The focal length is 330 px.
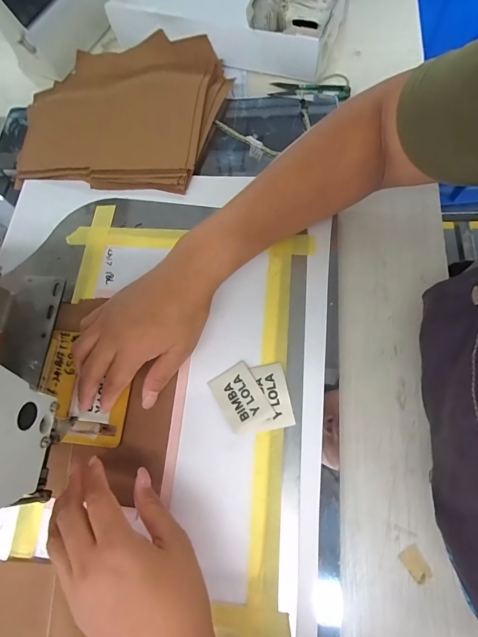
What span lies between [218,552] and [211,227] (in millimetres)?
271

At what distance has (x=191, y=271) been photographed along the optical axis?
0.281m

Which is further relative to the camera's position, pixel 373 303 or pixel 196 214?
pixel 196 214

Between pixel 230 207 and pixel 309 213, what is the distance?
0.255 ft

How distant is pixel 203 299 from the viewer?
286 mm

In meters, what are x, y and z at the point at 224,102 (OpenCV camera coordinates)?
(-0.019, -0.275, 0.418)

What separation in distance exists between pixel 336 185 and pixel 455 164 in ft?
0.292

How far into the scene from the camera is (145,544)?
0.748ft

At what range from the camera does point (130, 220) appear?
0.387 metres

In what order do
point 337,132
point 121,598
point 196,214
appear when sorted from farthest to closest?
point 196,214
point 337,132
point 121,598

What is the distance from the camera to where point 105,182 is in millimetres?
400

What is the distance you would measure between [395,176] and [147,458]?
34.7cm

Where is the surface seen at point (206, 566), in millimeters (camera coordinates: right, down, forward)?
(-27, 202, 271)

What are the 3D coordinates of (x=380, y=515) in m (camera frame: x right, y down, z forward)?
(0.123, 0.170, 0.287)

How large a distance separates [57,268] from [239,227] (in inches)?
8.95

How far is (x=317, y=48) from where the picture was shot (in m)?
0.395

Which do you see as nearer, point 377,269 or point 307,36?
point 377,269

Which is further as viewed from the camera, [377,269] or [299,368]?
[377,269]

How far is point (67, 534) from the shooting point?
23.4 centimetres

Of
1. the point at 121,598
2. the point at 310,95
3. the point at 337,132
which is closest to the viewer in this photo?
the point at 121,598

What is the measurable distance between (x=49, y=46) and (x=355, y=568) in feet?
2.390

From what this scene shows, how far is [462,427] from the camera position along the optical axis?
189 mm

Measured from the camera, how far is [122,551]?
0.217 metres
